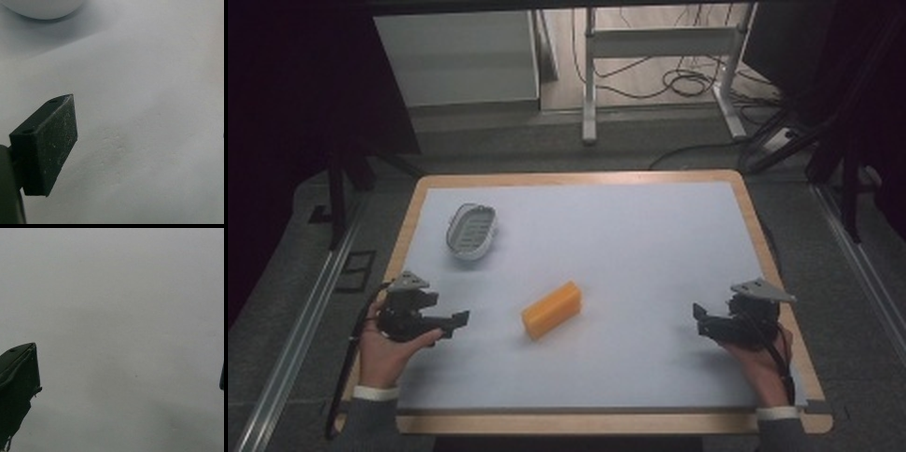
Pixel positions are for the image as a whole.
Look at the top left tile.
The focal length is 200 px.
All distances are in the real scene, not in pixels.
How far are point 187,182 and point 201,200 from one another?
0.58 inches

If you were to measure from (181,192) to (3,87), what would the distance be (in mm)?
159

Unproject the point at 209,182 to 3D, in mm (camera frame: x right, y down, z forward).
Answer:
(72, 52, 140)

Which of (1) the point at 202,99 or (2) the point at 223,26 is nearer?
(1) the point at 202,99

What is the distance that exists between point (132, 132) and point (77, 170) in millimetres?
47

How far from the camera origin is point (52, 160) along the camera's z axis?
85mm

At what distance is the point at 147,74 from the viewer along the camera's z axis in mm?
178

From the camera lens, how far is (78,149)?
151mm

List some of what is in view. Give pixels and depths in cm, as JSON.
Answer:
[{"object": "dish", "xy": [42, 8], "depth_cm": 16.8}]

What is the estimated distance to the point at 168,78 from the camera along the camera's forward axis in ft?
0.58

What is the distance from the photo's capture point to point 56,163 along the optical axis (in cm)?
8.8

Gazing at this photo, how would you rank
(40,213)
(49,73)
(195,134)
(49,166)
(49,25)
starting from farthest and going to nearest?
(49,25) → (49,73) → (195,134) → (40,213) → (49,166)

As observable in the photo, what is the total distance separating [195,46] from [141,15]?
65 millimetres

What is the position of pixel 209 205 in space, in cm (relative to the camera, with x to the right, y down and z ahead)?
(6.8, 6.6, 13.4)

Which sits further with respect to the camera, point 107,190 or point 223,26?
point 223,26

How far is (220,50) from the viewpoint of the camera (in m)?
0.19

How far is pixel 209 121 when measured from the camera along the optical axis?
16.0 cm

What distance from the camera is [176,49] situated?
0.19 m
